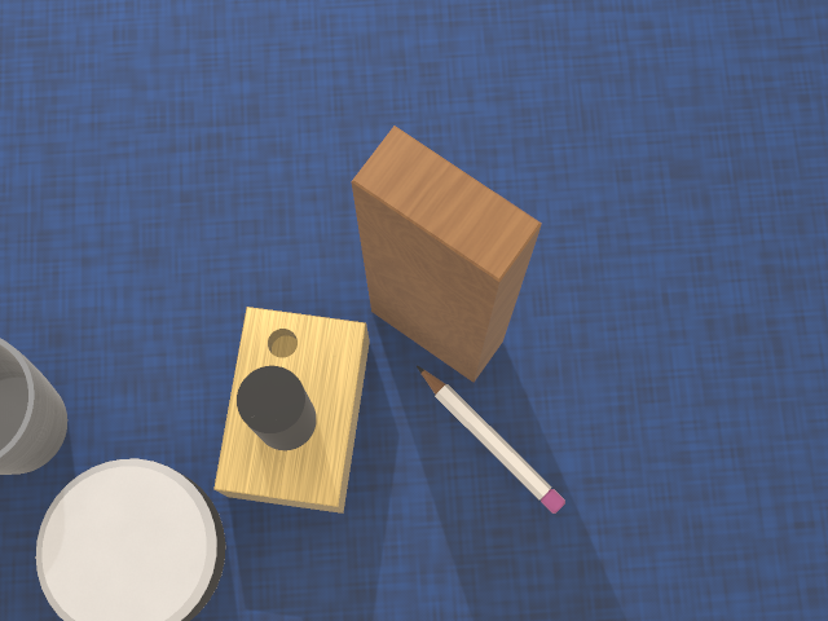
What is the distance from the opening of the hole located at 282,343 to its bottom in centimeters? 1.6
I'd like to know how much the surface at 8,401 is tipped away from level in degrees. 0
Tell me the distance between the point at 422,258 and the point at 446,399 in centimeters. 15.7
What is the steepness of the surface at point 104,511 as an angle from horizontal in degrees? 0
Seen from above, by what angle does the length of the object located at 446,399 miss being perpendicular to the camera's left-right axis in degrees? 44
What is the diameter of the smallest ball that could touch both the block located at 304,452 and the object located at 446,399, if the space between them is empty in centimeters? 2.6
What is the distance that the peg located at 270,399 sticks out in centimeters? 5.8
